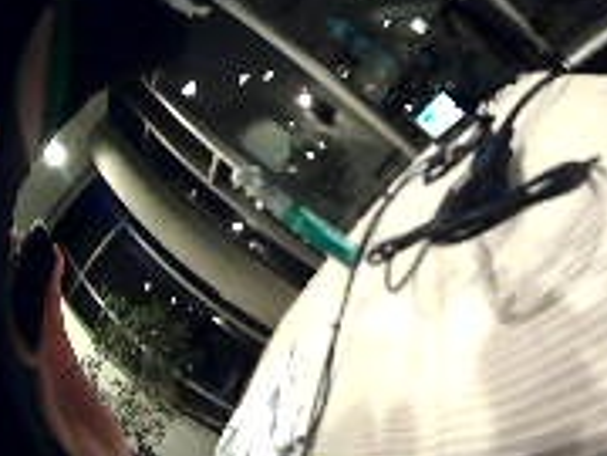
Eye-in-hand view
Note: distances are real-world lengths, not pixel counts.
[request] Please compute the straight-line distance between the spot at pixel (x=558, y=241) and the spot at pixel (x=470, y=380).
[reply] 0.088 m
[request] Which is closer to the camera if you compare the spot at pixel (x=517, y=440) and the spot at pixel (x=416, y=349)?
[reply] the spot at pixel (x=517, y=440)
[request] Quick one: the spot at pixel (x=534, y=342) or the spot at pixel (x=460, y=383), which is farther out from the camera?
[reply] the spot at pixel (x=460, y=383)
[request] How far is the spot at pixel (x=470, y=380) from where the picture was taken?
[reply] 0.096 m
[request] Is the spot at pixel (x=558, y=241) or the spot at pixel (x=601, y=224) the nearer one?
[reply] the spot at pixel (x=601, y=224)
